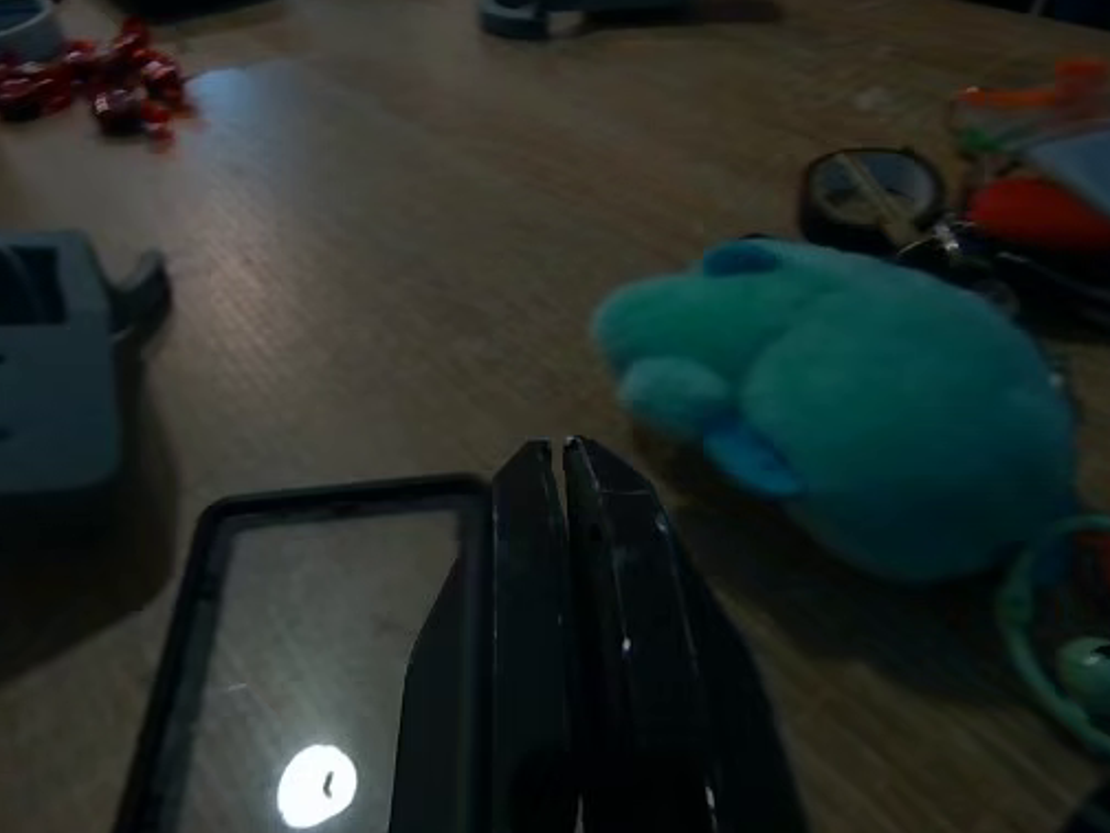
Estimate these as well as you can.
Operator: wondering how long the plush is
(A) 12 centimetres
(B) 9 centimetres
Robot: B
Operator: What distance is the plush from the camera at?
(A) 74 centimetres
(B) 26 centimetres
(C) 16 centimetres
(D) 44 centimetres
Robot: C
